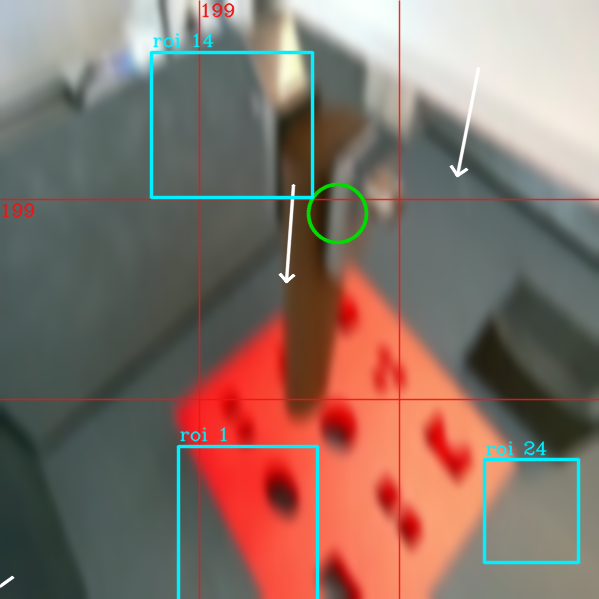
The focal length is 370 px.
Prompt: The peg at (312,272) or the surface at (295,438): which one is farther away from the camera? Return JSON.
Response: {"value": "surface at (295,438)"}

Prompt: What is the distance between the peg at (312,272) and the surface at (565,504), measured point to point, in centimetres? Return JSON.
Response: {"value_cm": 37.0}

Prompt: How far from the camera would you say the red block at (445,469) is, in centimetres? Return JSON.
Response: {"value_cm": 32.6}

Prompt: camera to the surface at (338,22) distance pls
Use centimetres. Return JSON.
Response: {"value_cm": 8.4}

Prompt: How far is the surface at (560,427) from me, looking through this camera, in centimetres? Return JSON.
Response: {"value_cm": 35.7}

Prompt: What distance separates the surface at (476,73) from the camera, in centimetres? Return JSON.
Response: {"value_cm": 6.8}

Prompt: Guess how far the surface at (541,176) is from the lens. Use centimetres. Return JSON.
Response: {"value_cm": 51.3}

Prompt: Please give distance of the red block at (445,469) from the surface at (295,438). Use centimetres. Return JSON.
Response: {"value_cm": 13.6}

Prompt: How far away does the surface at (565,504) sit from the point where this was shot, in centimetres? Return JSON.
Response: {"value_cm": 35.9}

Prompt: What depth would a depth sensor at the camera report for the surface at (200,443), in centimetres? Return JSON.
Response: {"value_cm": 33.7}

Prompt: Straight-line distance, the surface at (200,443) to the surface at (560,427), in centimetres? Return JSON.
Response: {"value_cm": 34.9}

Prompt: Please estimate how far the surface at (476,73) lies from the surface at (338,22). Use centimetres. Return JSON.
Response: {"value_cm": 3.3}

